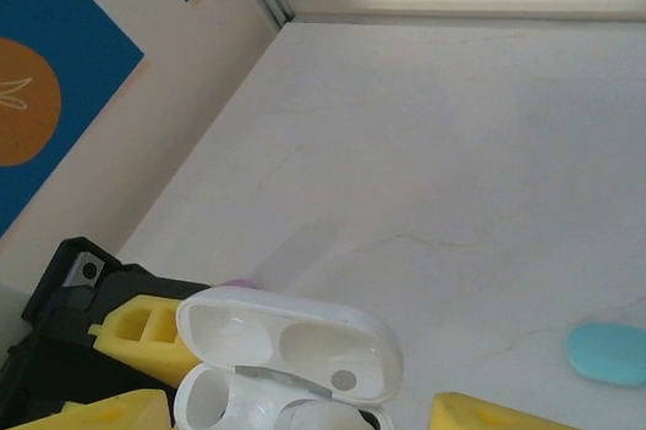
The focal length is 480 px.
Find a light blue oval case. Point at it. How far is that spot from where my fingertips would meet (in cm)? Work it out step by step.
Where the fingertips would meet: at (299, 414), depth ≈ 9.4 cm
Light blue oval case: at (617, 353), depth ≈ 33.7 cm
Forward = object depth − fingertip depth = 33.7 − 9.4 = 24.3 cm
Right of the fingertips ≈ 23.0 cm
Down from the fingertips ≈ 4.7 cm
Straight-line distance = √(forward² + right² + down²) = √(24.3² + 23.0² + 4.7²) = 33.8 cm
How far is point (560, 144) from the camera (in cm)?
46.4
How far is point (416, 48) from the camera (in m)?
0.63
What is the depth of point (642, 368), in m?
0.33
